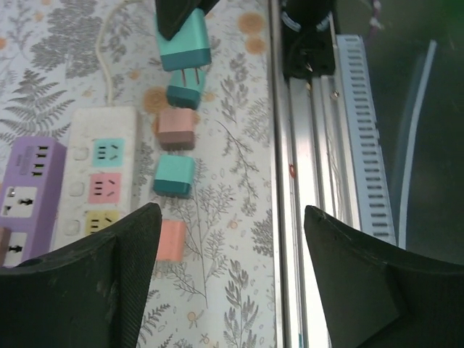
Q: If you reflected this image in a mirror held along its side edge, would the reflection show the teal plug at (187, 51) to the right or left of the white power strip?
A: left
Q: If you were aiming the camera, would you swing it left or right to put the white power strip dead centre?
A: left
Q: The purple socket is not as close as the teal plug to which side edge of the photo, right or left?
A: right
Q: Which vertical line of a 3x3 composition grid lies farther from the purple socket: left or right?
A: right
